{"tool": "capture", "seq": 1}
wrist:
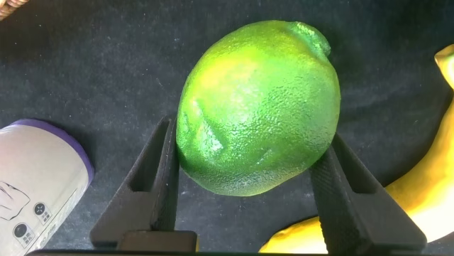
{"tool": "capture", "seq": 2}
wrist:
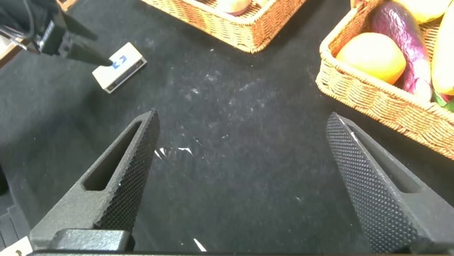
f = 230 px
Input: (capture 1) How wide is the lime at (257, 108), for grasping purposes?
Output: About 6.5 cm across.
